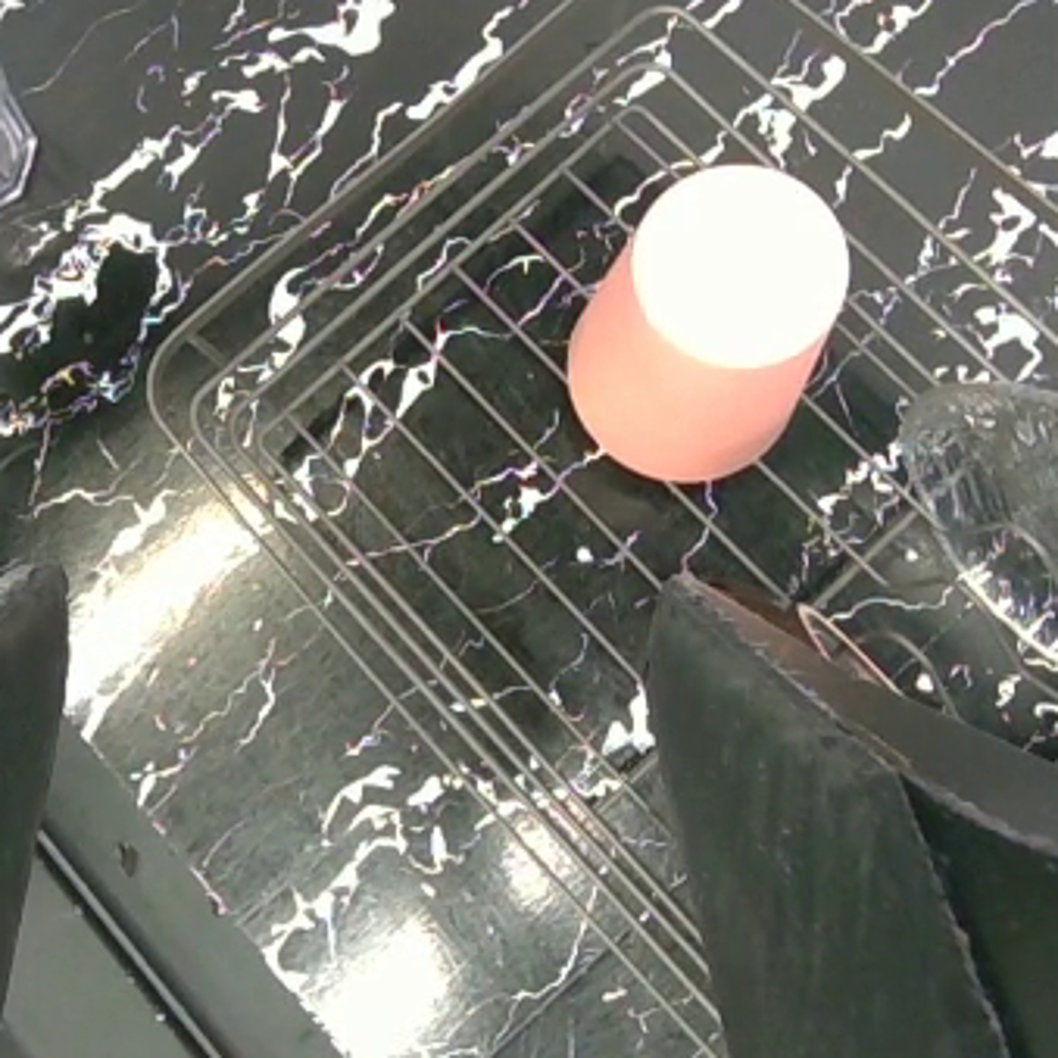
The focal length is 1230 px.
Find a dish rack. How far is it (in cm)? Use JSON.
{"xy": [369, 391], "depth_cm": 50.8}
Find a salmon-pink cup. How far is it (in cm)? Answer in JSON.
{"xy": [697, 344], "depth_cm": 34.6}
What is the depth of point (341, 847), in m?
0.47
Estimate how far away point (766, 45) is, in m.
0.52
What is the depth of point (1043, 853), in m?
0.07
